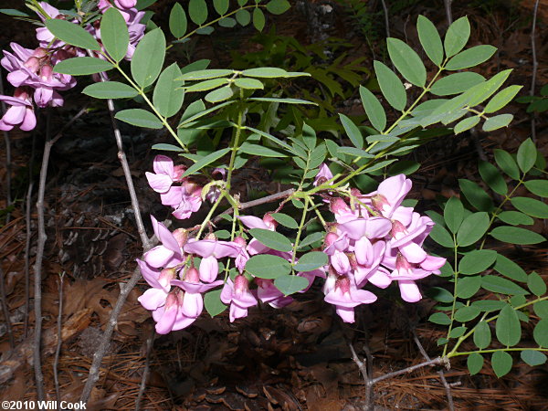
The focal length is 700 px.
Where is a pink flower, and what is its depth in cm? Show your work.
Position in the image: (211, 255)
Edge pixels: (200, 262), (239, 246)
Size in the image = √((239 − 200)² + (262 − 246)²) = 42 px
Physical size ≈ 2.3 cm
Depth = focal length × physical size / size in the image = 700 × 2.3 / 42 = 38.3 cm
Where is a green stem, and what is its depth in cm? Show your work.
Position in the image: (300, 228)
Edge pixels: (291, 264), (308, 197)
Size in the image = √((308 − 291)² + (264 − 197)²) = 69 px
Physical size ≈ 3.9 cm
Depth = focal length × physical size / size in the image = 700 × 3.9 / 69 = 39.6 cm
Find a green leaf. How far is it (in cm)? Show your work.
Position in the image: (82, 66)
Edge pixels: (53, 68), (113, 66)
Size in the image = √((113 − 53)² + (68 − 66)²) = 60 px
Physical size ≈ 3.4 cm
Depth = focal length × physical size / size in the image = 700 × 3.4 / 60 = 39.7 cm
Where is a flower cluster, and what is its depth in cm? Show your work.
Position in the image: (346, 246)
Edge pixels: (141, 265), (445, 259)
Size in the image = √((445 − 141)² + (265 − 259)²) = 304 px
Physical size ≈ 16.5 cm
Depth = focal length × physical size / size in the image = 700 × 16.5 / 304 = 38.0 cm
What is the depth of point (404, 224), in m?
0.379
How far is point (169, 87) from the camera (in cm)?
41.1
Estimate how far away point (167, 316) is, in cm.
37.7
